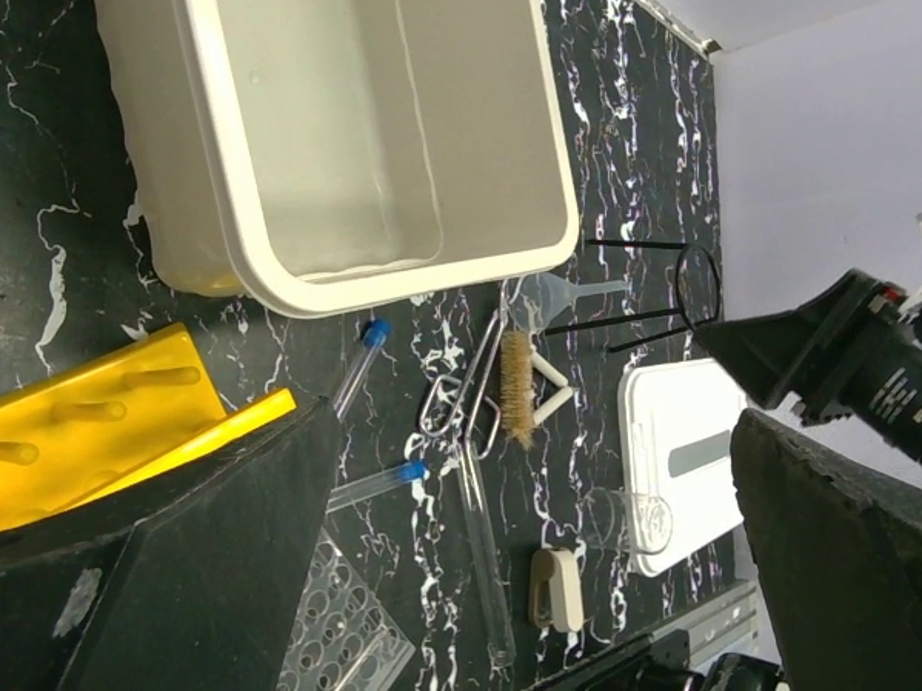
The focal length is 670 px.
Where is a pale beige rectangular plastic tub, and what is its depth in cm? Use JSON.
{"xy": [336, 86], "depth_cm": 44.8}
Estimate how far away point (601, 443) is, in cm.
65.4
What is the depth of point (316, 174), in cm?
43.0
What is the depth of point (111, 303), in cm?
33.5
